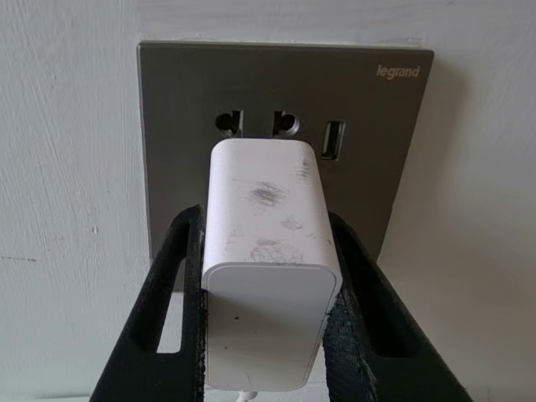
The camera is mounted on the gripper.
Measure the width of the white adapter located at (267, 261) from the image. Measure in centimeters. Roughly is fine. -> 3 centimeters
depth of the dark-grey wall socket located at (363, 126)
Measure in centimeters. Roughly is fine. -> 14 centimeters
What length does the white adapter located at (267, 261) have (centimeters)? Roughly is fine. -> 7 centimeters
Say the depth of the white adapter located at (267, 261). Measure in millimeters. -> 93 millimeters
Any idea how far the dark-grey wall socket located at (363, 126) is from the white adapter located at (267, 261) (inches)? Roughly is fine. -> 3 inches
